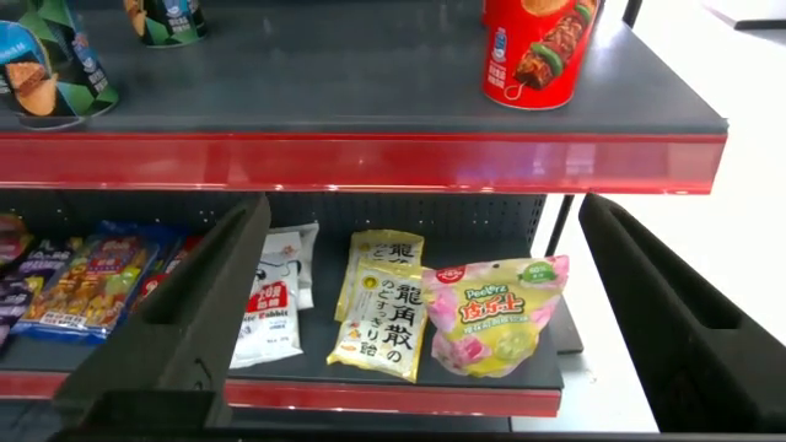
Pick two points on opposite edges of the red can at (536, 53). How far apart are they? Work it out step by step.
Physical span ≈ 6.0 cm
Edges: (488, 51), (582, 55)
Span in pixels = √((582 - 488)² + (55 - 51)²) = 94 px
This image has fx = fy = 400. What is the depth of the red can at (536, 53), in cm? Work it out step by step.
Distance from the camera = focal length × physical span / span in pixels = 400 × 6.0 / 94 = 25.5 cm
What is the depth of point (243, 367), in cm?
59.7
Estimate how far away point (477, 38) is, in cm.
38.1
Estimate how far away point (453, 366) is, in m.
0.574
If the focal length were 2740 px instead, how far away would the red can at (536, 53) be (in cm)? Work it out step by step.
Distance from the camera = focal length × physical span / span in pixels = 2740 × 6.0 / 94 = 174.9 cm
